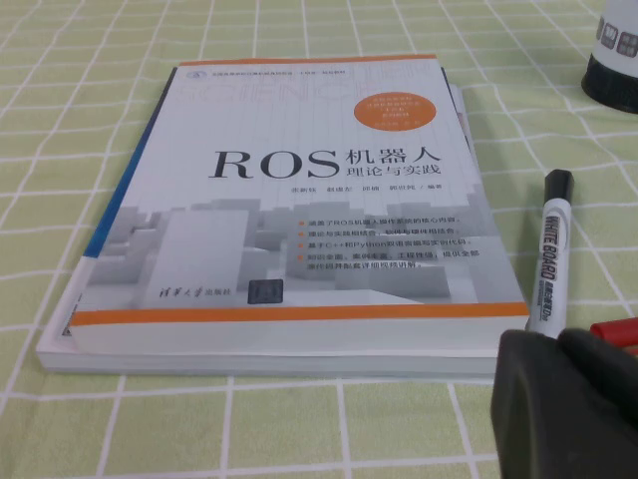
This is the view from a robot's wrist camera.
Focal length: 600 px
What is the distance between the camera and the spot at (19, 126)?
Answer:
approximately 45.8 cm
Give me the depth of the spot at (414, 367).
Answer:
approximately 26.7 cm
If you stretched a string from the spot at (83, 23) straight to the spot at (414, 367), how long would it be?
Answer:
approximately 52.8 cm
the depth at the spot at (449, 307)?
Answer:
approximately 26.0 cm
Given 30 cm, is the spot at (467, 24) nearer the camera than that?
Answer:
no
